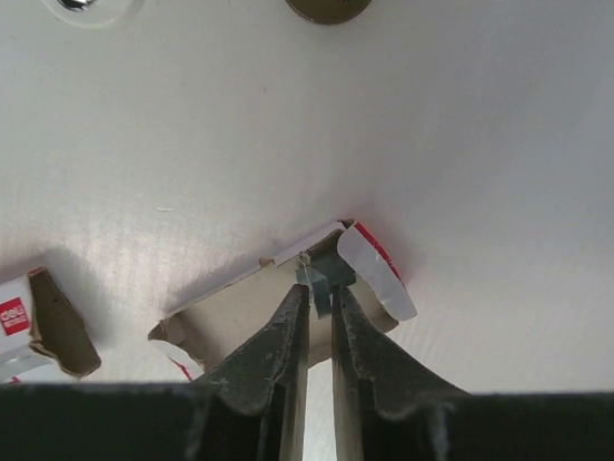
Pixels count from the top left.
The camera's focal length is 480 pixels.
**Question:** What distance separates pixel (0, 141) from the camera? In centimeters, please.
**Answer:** 14.6

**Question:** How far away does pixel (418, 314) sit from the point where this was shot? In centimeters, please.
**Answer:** 16.5

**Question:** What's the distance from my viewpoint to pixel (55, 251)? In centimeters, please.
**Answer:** 15.8

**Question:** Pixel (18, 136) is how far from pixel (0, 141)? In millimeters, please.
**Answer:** 6

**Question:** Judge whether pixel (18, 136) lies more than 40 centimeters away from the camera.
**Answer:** no

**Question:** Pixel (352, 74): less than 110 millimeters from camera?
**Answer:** no

